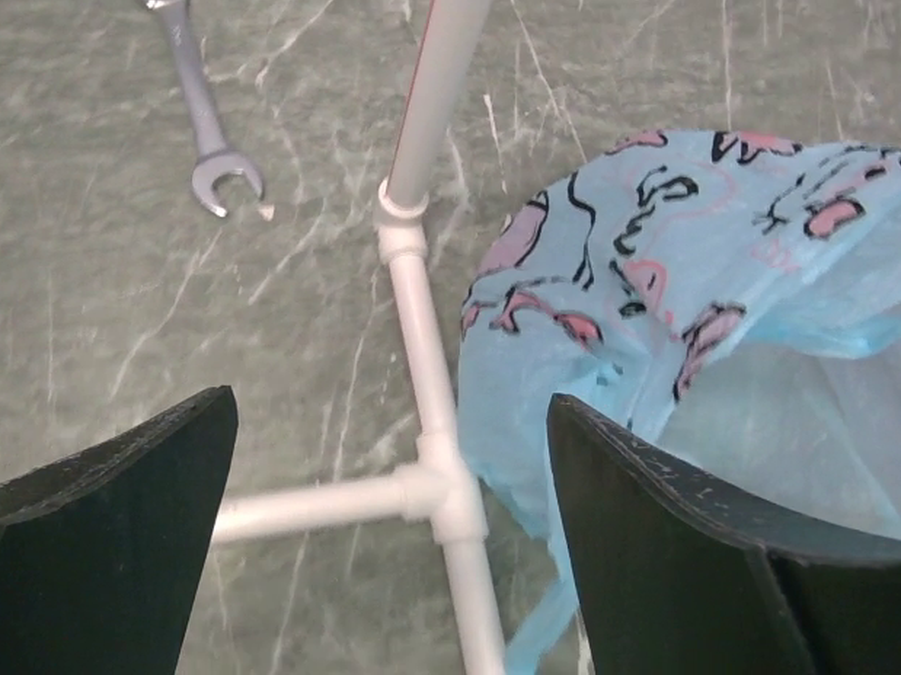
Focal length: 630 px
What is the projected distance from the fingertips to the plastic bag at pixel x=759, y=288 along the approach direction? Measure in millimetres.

90 mm

